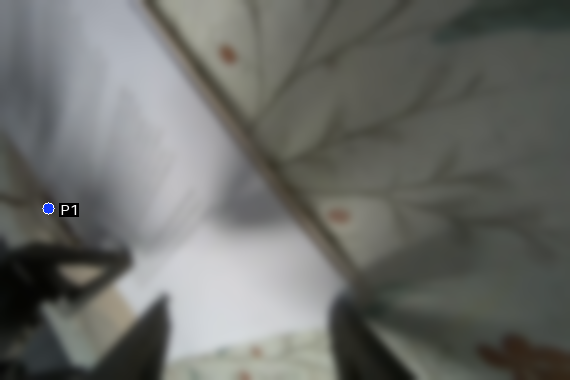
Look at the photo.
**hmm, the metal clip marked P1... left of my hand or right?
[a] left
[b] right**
a

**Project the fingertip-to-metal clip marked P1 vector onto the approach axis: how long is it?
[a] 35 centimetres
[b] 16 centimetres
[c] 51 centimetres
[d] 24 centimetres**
b

